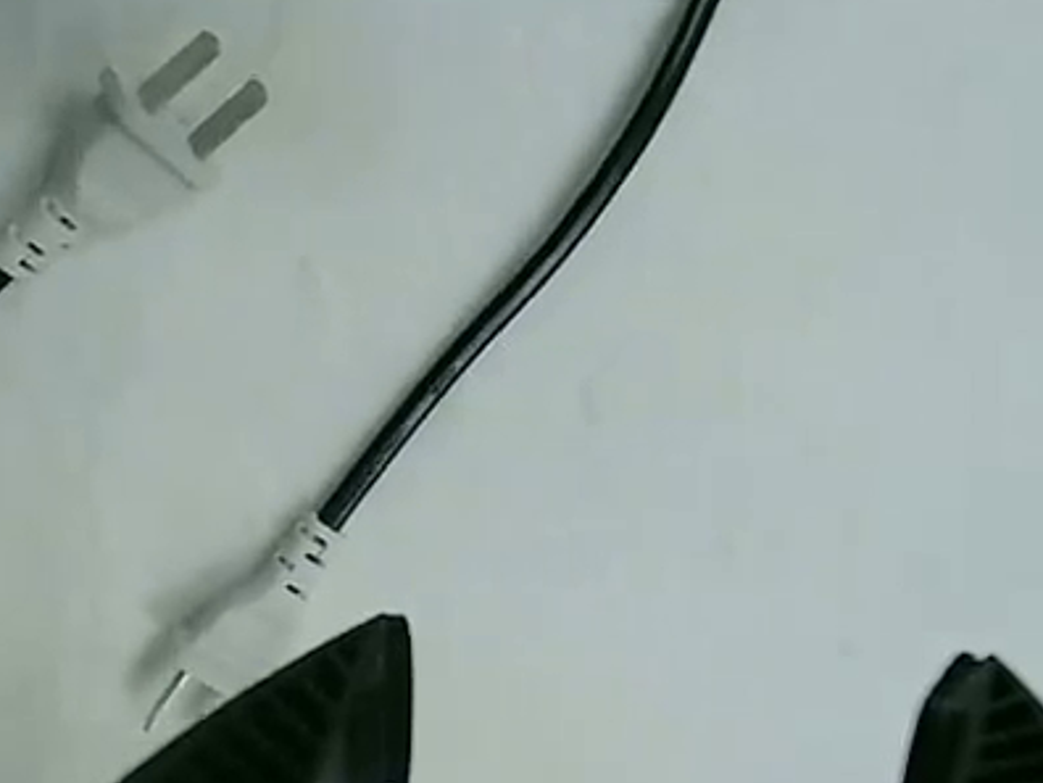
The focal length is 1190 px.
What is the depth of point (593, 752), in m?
0.262
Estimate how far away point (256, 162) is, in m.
0.216
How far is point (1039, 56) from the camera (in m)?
0.234
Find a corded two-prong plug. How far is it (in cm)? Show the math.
Pixel: (146, 146)
Opposite edges: (77, 247), (217, 40)
Size in pixels = √((217 − 77)² + (247 − 40)²) = 250 px
Physical size ≈ 4.4 cm
Depth = focal length × physical size / size in pixels = 1190 × 4.4 / 250 = 20.9 cm
